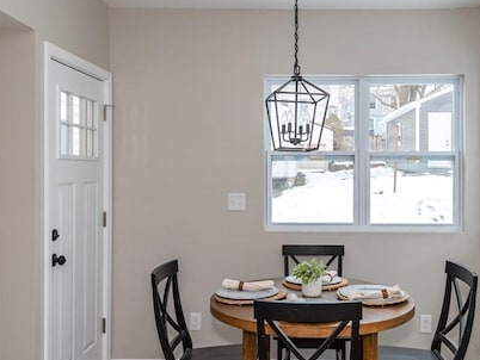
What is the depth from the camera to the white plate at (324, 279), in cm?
286.4
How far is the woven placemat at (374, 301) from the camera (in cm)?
244.7
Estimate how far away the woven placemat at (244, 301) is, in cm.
249.6
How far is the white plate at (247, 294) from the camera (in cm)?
256.6
